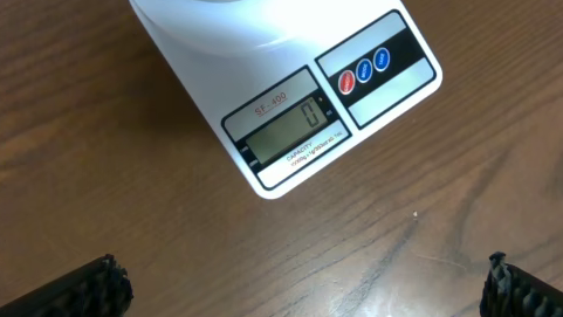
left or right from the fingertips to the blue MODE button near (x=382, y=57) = Right
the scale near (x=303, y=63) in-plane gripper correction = Left by 3mm and up by 14mm
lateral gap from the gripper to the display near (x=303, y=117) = Left by 3mm
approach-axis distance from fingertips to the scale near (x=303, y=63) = 177mm
